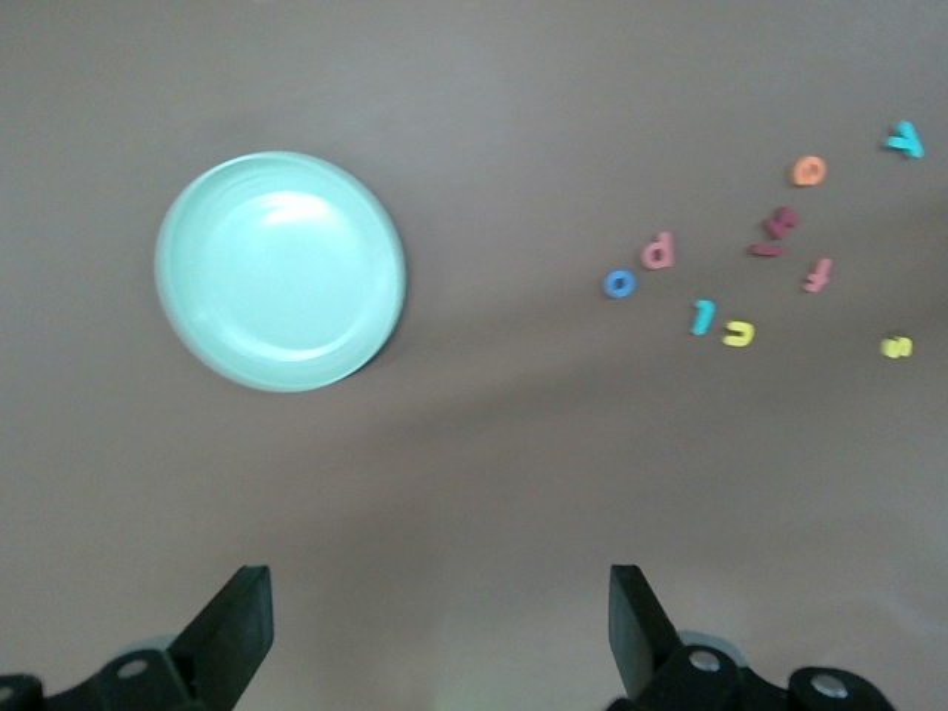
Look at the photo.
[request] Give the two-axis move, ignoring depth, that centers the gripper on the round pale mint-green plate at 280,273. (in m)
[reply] left: 0.163 m, up: 0.110 m
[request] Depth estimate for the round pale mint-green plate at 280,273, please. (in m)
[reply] 0.499 m
